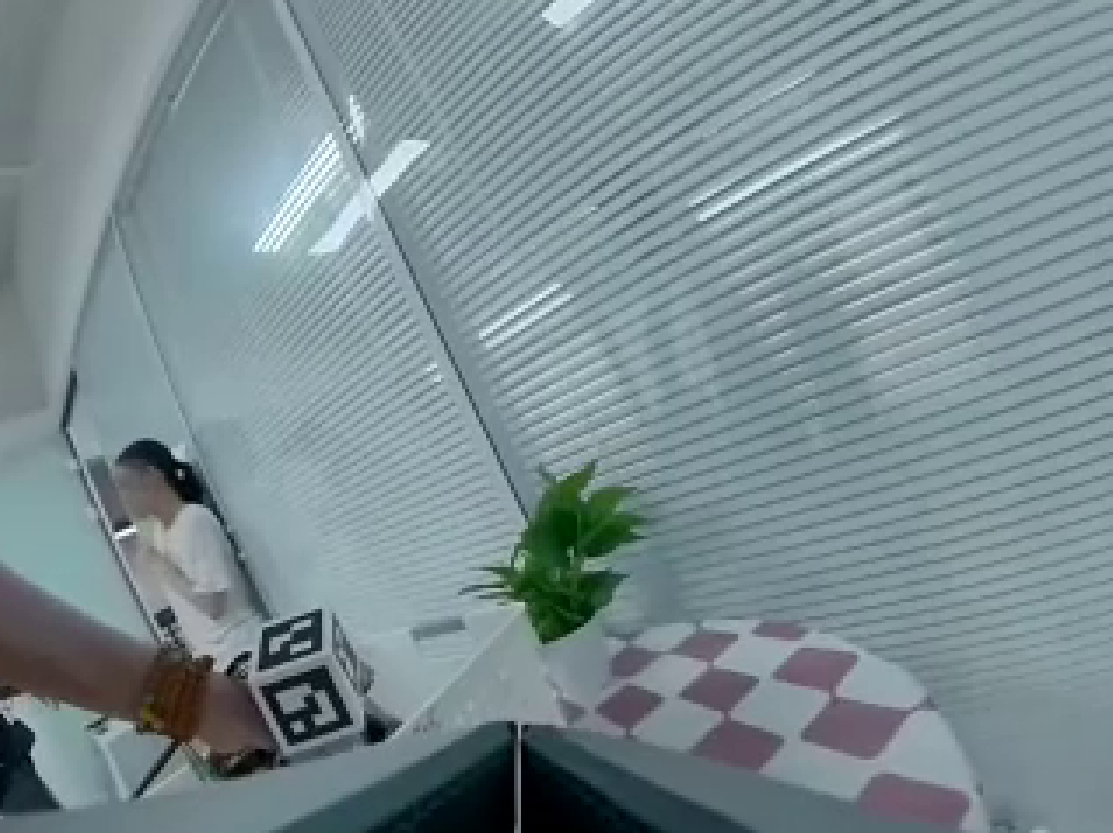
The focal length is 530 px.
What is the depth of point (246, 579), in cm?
155.9
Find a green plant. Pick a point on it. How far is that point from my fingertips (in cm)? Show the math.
Where the fingertips would meet: at (500, 726), depth ≈ 10.7 cm
Green plant: at (579, 526), depth ≈ 66.2 cm
Forward = object depth - fingertip depth = 66.2 - 10.7 = 55.5 cm
Right of the fingertips ≈ 6.5 cm
Down from the fingertips ≈ 1.0 cm
Distance = sqrt(forward^2 + right^2 + down^2) = sqrt(55.5^2 + 6.5^2 + 1.0^2) = 55.9 cm
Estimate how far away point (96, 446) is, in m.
2.41
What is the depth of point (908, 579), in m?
0.56
